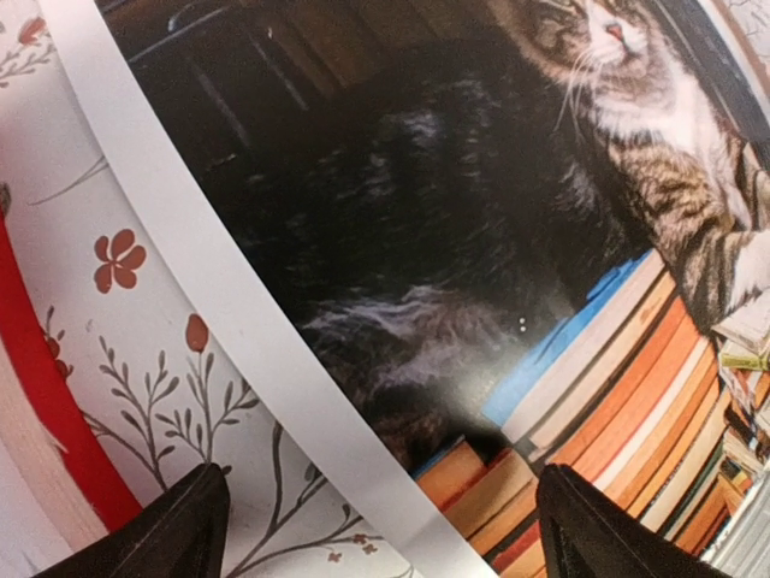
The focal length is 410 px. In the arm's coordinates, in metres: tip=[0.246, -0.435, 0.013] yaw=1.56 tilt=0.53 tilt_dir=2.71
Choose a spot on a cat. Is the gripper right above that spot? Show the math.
Cat: at (448, 216)
Going straight down, the gripper lands at: (378, 483)
Gap right in the picture ≈ 0.019 m
Gap up in the picture ≈ 0.070 m
Picture right, in the arm's axes = (cos(yaw), sin(yaw)) = (cos(1.56), sin(1.56)) = (0.011, 1.000)
Picture up, in the arm's axes = (-sin(yaw), cos(yaw)) = (-1.000, 0.011)
Move = gap right · picture right + gap up · picture up = 0.019 · (0.011, 1.000) + 0.070 · (-1.000, 0.011) = (-0.070, 0.020) m
Target = tip + move = (0.246, -0.435) + (-0.070, 0.020) = (0.176, -0.415) m
Length of the move = √((-0.070)² + 0.020²) = 0.073 m
Lined up (within 0.02 m)? 0.073 ≥ 0.02, so no
